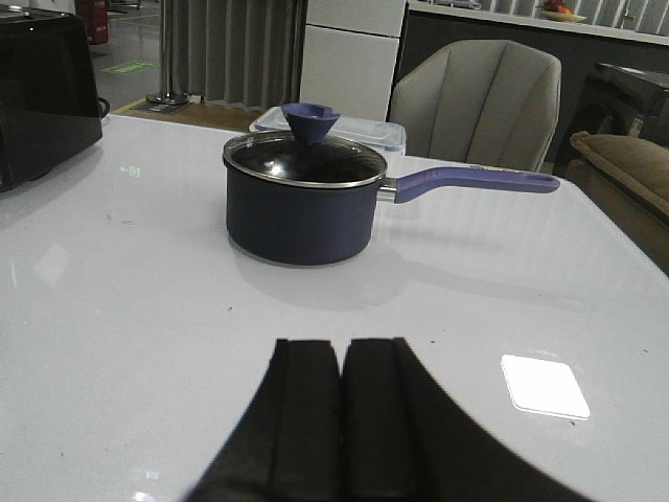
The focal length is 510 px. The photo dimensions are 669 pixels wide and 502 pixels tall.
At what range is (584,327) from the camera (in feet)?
1.598

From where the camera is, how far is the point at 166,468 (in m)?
0.300

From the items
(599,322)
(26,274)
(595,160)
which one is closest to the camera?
(26,274)

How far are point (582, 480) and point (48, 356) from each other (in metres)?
0.367

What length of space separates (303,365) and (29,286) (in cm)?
41.6

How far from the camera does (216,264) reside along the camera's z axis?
0.505 metres

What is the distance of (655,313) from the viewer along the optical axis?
1.729 feet

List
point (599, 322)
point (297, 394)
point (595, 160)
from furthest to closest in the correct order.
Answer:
1. point (595, 160)
2. point (599, 322)
3. point (297, 394)

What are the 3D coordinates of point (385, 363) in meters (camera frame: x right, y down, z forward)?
(0.011, 0.025, 0.105)

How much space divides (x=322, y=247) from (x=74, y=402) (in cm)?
25.7

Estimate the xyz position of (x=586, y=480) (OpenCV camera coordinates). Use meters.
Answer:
(0.162, 0.153, 0.328)

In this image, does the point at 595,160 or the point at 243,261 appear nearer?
the point at 243,261

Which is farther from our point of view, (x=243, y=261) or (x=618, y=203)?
(x=618, y=203)

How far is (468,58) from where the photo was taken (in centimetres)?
158.0

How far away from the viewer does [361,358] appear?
0.107 meters

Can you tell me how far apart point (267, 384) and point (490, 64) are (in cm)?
164.9

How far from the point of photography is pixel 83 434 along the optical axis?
312mm

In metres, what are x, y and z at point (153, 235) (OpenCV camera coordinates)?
(-0.186, -0.003, 0.541)

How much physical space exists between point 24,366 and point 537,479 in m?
0.374

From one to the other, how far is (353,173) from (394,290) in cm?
12.4

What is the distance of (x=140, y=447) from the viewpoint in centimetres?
31.0

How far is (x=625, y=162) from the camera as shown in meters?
1.436
